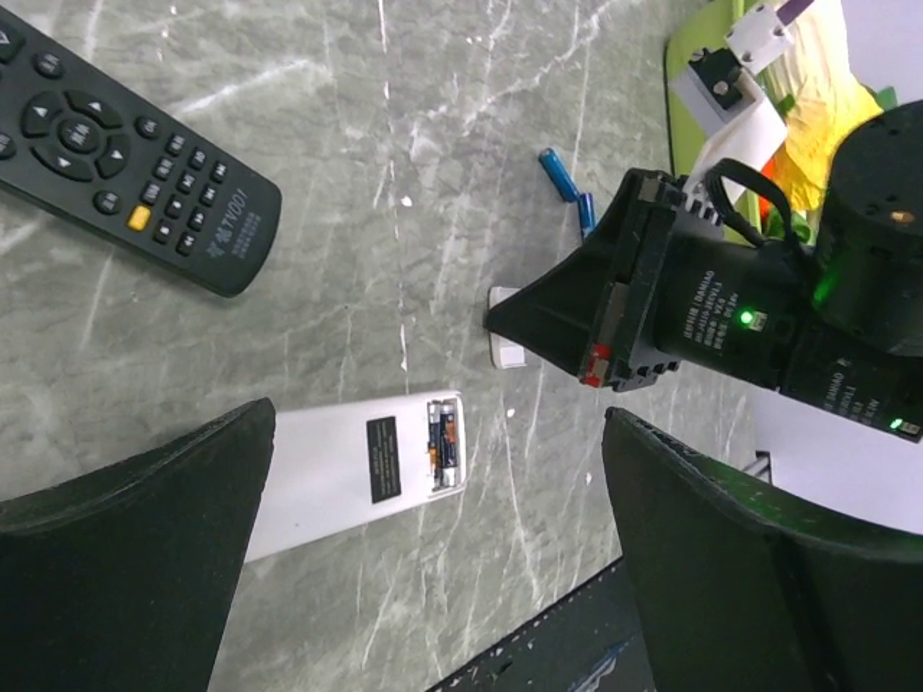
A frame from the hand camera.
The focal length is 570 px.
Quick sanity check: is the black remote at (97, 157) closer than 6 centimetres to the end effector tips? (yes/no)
no

